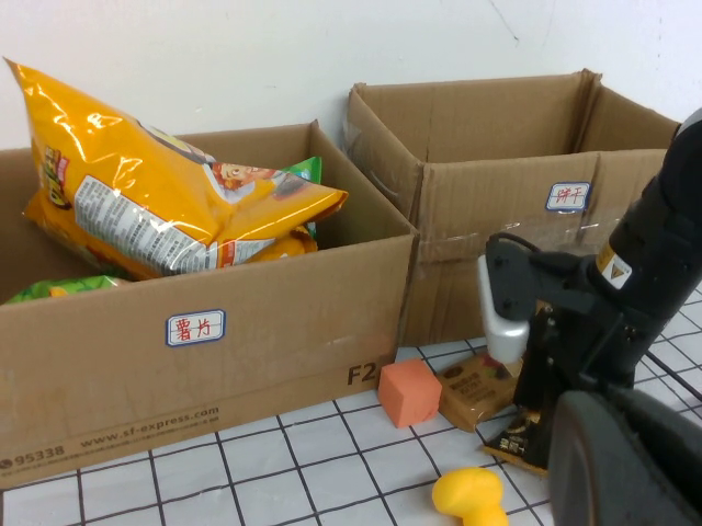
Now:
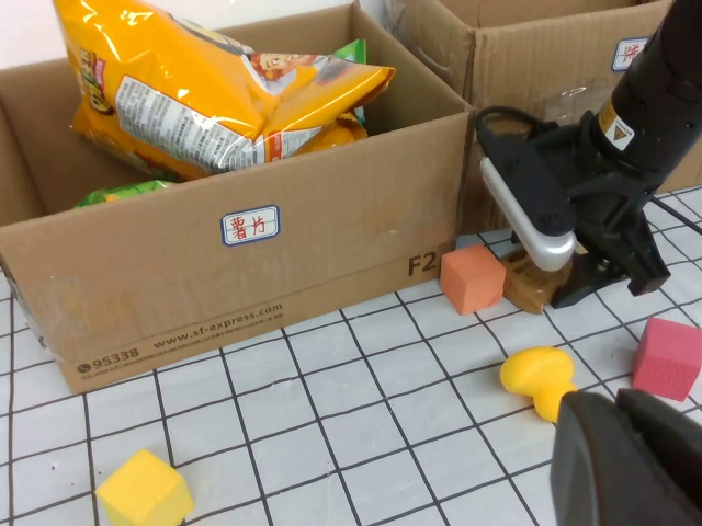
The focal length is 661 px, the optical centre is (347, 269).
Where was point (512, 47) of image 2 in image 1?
[456, 180]
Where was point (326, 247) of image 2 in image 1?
[269, 352]
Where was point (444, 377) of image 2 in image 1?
[377, 494]
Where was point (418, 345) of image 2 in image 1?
[352, 458]
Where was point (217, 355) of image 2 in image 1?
[146, 458]
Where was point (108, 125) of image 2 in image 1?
[62, 219]
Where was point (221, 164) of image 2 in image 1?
[172, 266]
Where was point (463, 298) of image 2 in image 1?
[399, 411]
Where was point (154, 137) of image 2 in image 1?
[108, 235]
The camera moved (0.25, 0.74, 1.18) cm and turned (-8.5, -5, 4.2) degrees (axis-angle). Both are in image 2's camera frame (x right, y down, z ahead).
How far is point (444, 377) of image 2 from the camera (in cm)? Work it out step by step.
Match in image 1: (377, 494)
Lens distortion: small
Corrected for the turn = (377, 494) rotated by (8.5, 5, -4.2) degrees = (445, 386)
Parallax in y = 386 - 377 = 9 px, too small to triangulate
Depth by eye ≈ 47.3 cm
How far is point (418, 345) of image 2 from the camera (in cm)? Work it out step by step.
Match in image 1: (352, 458)
Lens distortion: small
Corrected for the turn = (352, 458) rotated by (8.5, 5, -4.2) degrees = (419, 353)
Parallax in y = 353 - 345 = 8 px, too small to triangulate
Depth by eye ≈ 49.6 cm
